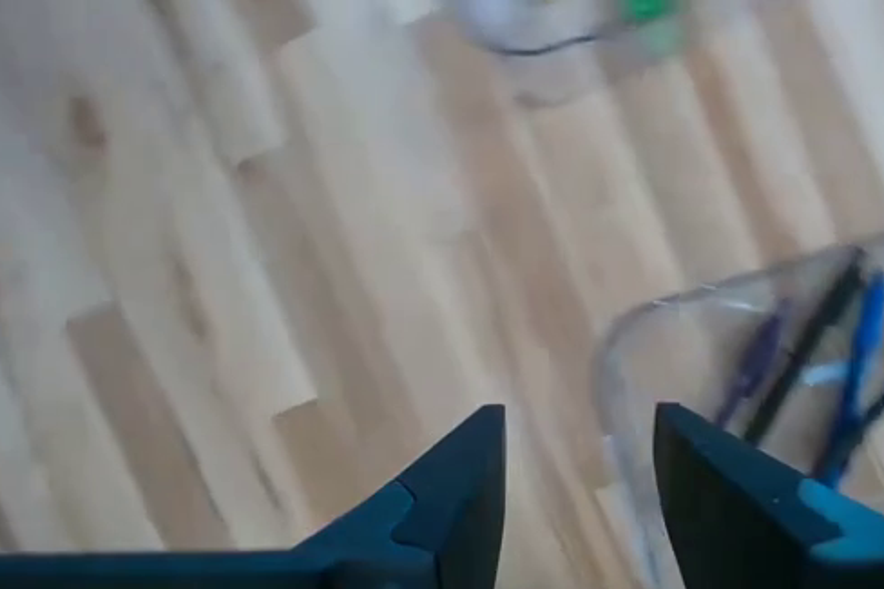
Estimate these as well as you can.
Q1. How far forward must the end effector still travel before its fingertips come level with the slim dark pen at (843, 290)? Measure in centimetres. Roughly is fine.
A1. ~22cm

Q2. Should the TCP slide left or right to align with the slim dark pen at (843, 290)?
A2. right

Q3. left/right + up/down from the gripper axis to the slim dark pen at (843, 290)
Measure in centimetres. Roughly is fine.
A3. 16cm to the right and 4cm down

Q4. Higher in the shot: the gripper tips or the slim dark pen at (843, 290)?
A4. the slim dark pen at (843, 290)

